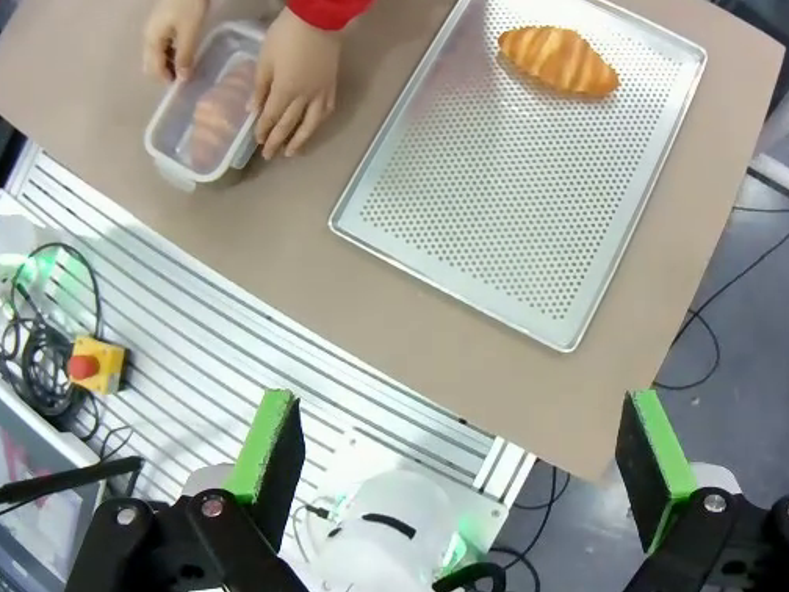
What would a ruler say the tray croissant is, lengthwise? Round it.
13 cm.

How far from the camera would you say the container is? Round it.
64 cm.

Quick one: depth of the tray croissant? Round it.
61 cm.

